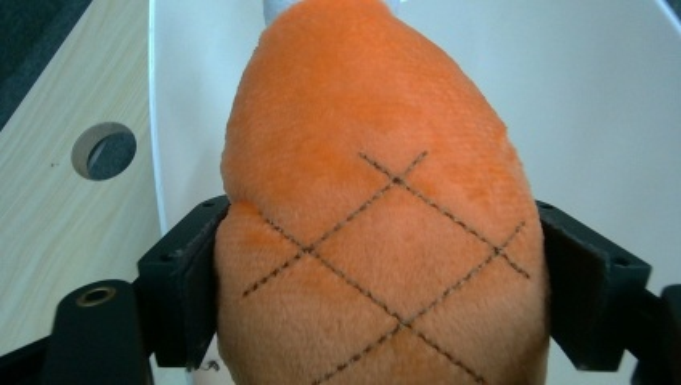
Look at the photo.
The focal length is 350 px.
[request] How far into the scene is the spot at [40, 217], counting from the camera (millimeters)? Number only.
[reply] 252
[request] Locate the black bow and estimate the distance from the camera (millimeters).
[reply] no black bow in view
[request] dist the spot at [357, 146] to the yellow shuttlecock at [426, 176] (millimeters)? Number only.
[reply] can't see any yellow shuttlecock
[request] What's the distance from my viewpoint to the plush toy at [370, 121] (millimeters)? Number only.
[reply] 68
